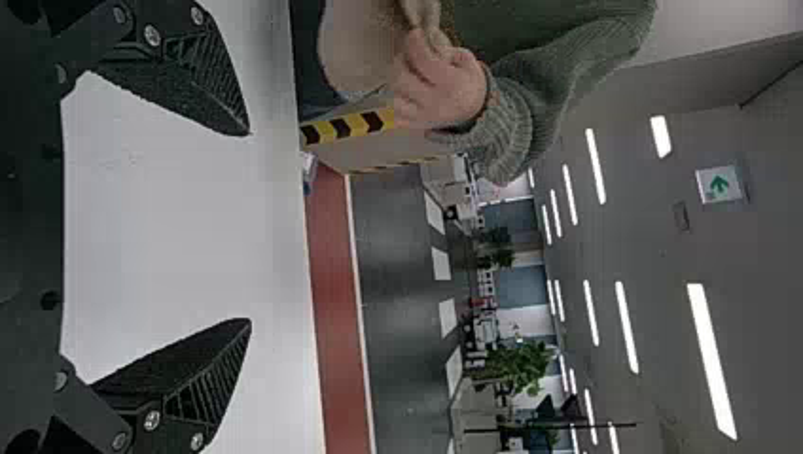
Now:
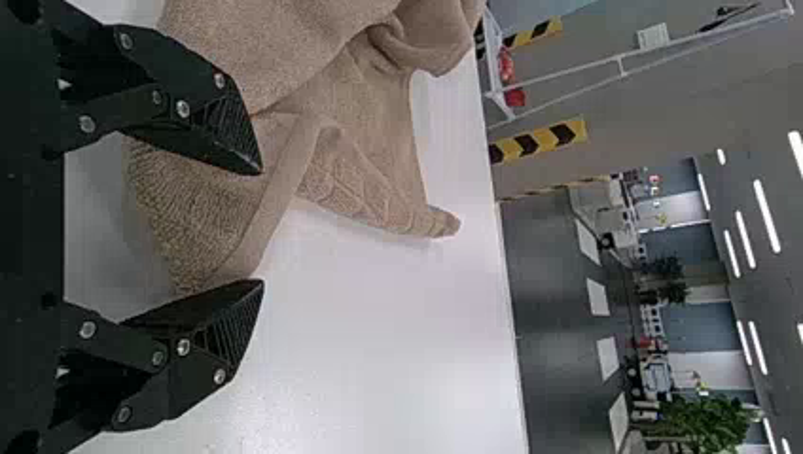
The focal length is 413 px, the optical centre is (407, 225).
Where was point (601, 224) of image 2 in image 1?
[447, 197]
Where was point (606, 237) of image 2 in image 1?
[451, 209]
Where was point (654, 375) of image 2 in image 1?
[484, 329]
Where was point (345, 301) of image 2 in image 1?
[102, 300]
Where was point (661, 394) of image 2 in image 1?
[489, 344]
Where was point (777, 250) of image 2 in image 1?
[575, 223]
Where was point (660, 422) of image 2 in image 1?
[486, 368]
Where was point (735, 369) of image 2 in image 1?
[544, 319]
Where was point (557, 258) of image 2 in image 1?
[405, 228]
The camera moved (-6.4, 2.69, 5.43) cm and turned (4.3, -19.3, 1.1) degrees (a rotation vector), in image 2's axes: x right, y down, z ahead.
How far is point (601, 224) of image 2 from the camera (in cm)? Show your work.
Match in image 1: (447, 197)
Lens distortion: small
Corrected for the turn = (447, 197) rotated by (-4.3, 19.3, -1.1) degrees = (598, 225)
Disparity in x = 598 − 601 = -3 px, too small to triangulate
Estimated depth ≈ 783.0 cm
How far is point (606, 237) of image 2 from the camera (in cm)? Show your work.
Match in image 1: (451, 209)
Lens distortion: small
Corrected for the turn = (451, 209) rotated by (-4.3, 19.3, -1.1) degrees = (603, 238)
Disparity in x = 603 − 606 = -3 px, too small to triangulate
Estimated depth ≈ 828.8 cm
